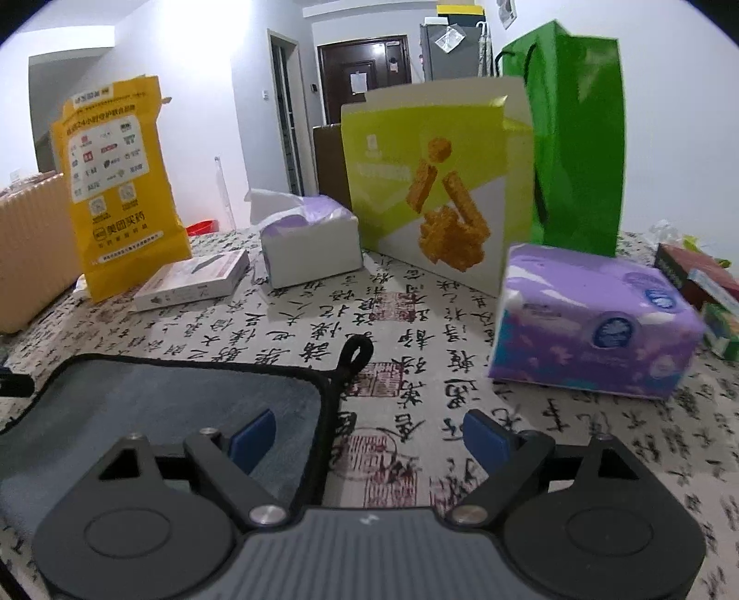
Question: I'd like the distance from the camera to the green bag at x=573, y=139. Use inches. Tell me briefly.
Answer: 9.7 inches.

Question: I'd like the distance from the camera to the lime snack carton at x=434, y=180. Use inches. Tell me briefly.
Answer: 11.2 inches.

Question: I'd like the distance from the camera to the towel at x=176, y=397. Use inches. Tell me briefly.
Answer: 8.2 inches.

Question: I'd like the distance from the camera to the point at x=443, y=55. Use inches. Tell me briefly.
Answer: 81.6 inches.

Question: I'd like the distance from the camera to the point at x=378, y=342. Use inches. Tell me briefly.
Answer: 10.3 inches.

